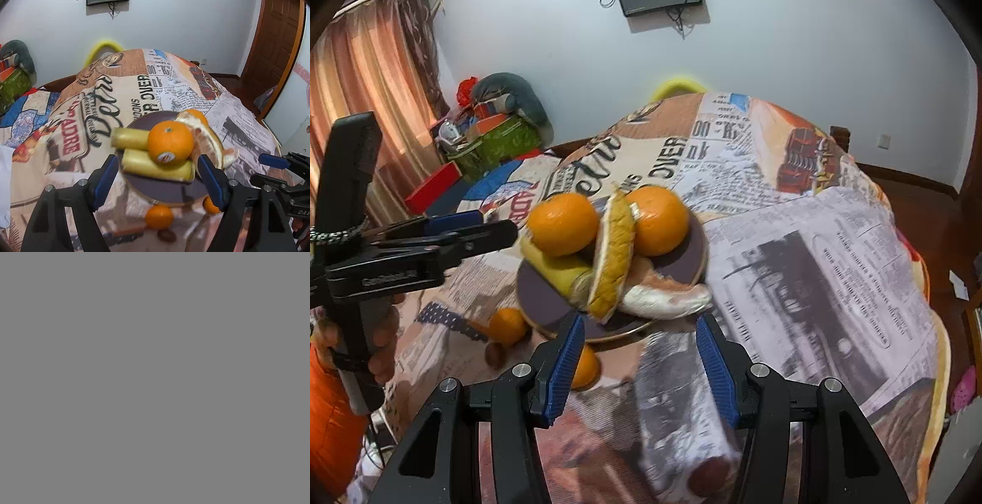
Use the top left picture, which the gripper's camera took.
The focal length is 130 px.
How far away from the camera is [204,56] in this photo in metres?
1.490

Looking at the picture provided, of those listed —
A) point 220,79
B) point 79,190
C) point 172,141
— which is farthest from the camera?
point 220,79

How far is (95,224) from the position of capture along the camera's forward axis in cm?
4.5

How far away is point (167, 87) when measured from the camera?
0.413 metres

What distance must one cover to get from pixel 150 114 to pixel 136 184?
14.8 cm

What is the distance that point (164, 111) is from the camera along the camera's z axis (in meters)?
0.281

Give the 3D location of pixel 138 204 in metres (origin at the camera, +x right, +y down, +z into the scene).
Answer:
(-0.024, 0.114, 0.164)

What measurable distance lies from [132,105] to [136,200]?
0.750ft

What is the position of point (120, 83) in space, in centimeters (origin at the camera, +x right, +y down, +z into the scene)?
(-11.3, -13.7, 39.1)

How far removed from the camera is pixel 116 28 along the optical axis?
3.149 feet

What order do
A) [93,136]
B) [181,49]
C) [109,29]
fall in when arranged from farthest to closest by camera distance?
[181,49], [109,29], [93,136]

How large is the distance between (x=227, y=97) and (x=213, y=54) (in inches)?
60.02

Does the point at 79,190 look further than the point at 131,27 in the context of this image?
No

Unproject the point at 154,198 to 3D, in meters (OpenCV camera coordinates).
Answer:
(-0.002, 0.101, 0.159)

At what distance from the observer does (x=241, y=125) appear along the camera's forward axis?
309 millimetres

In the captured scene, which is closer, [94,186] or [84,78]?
[94,186]

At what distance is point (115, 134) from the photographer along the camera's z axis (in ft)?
0.628

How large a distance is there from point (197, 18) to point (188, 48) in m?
0.427

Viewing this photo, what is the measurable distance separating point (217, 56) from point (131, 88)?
174.8 centimetres

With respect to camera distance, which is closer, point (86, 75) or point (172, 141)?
point (172, 141)

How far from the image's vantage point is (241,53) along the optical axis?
155.9 cm

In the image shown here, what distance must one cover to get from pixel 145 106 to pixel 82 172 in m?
0.222

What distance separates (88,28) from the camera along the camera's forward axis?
85.3cm
